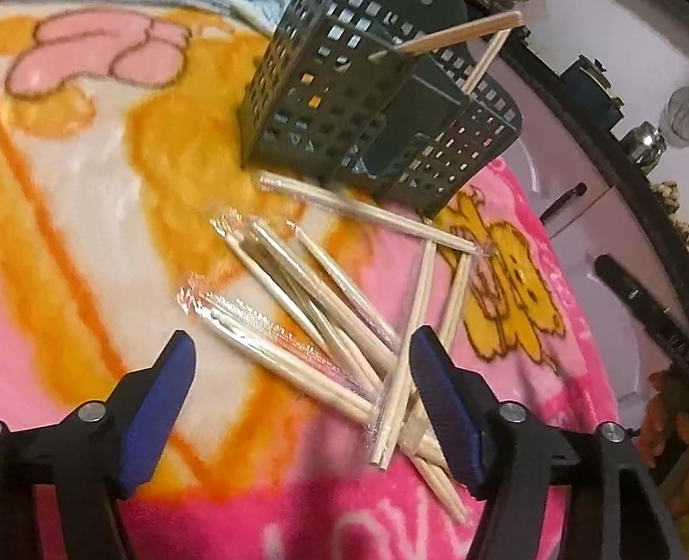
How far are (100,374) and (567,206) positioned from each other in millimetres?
670

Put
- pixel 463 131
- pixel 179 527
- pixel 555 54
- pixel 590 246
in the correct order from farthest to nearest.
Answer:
pixel 555 54 > pixel 590 246 > pixel 463 131 > pixel 179 527

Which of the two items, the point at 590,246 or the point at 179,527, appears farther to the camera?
the point at 590,246

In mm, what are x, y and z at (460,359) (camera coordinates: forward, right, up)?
(242, 78, -53)

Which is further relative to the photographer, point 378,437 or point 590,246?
point 590,246

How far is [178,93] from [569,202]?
0.607m

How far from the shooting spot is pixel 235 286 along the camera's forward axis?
0.572 ft

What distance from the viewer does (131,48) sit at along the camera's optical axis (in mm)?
219

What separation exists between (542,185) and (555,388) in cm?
43.2

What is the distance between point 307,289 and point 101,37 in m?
0.259

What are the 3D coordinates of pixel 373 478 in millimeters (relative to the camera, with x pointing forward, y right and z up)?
(161, 16, -94)

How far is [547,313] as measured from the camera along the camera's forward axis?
14.48 inches

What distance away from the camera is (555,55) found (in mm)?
1041

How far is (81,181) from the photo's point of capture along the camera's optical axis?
0.149 meters

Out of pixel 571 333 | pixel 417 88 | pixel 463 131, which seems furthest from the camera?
pixel 571 333

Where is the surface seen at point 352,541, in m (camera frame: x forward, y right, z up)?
(0.138, 0.007, -0.116)

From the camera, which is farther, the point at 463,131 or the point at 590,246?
the point at 590,246

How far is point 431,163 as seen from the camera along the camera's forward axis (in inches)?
10.38

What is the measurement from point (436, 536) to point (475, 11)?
974mm

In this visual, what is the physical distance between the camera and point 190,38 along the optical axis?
0.269 meters

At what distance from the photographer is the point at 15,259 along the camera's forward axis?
0.370ft

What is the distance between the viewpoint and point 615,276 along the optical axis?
0.214 meters

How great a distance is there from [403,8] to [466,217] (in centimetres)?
21.0
